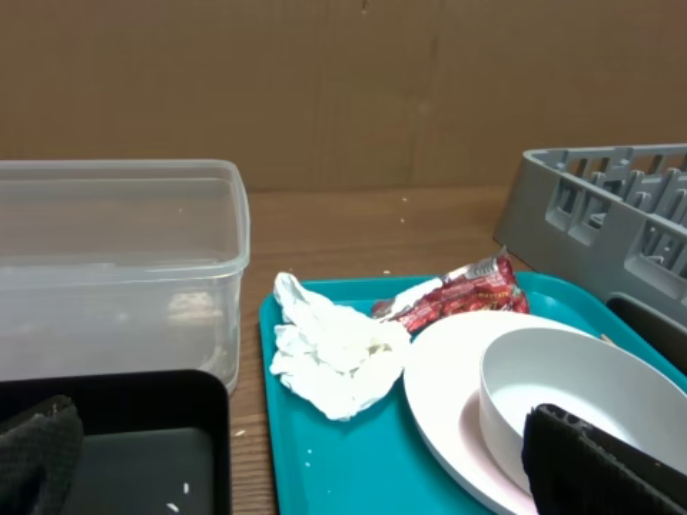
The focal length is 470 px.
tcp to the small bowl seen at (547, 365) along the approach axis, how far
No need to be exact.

roughly 182 mm

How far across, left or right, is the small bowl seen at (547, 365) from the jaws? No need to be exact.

right: 166 mm

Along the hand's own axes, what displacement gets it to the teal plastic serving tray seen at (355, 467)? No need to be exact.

right: 30 mm; down: 157 mm; forward: 120 mm

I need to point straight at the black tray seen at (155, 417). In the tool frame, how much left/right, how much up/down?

left: 90 mm; down: 137 mm

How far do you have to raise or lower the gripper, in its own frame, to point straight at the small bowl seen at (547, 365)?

down: 133 mm

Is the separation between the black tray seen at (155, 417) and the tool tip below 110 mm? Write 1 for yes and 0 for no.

0

